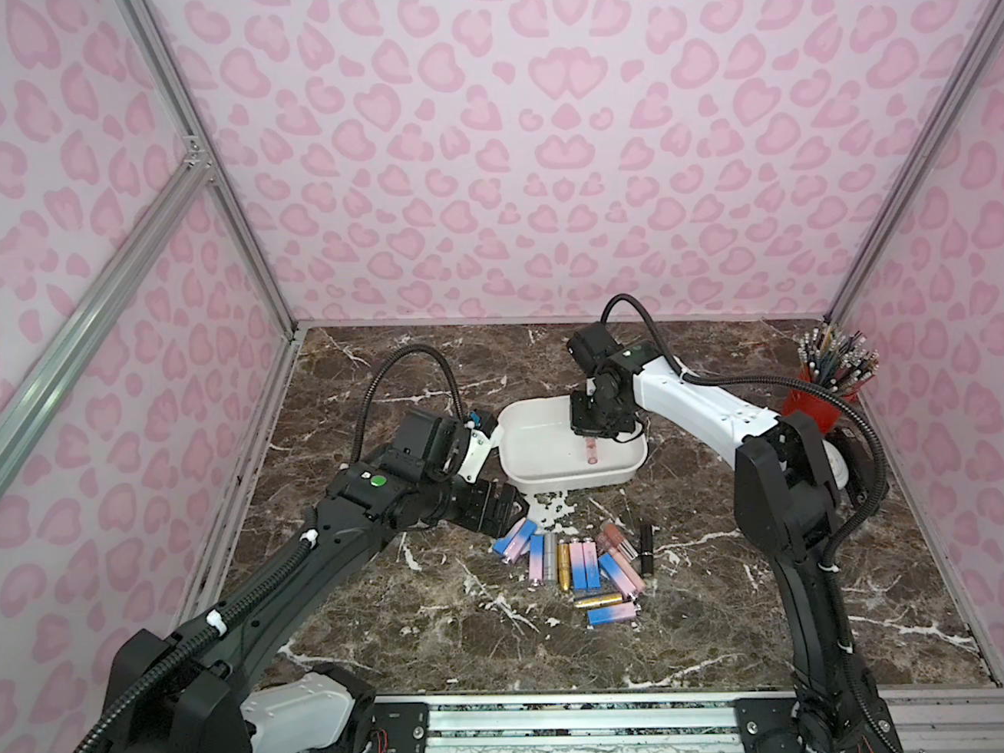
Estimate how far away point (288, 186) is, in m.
1.030
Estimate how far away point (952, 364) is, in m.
0.956
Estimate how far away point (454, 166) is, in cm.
100.5
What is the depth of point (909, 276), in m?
1.052
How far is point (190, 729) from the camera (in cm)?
39.1
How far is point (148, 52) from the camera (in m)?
0.822
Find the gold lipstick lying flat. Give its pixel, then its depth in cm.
(606, 599), 85.3 cm
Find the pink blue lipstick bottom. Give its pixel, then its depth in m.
(623, 612), 0.840 m
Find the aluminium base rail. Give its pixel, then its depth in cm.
(666, 740), 74.9 cm
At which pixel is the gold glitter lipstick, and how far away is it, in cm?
(563, 546), 90.9 cm
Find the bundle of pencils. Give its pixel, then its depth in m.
(841, 364), 0.923 m
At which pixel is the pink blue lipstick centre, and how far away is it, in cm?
(585, 573), 87.6 cm
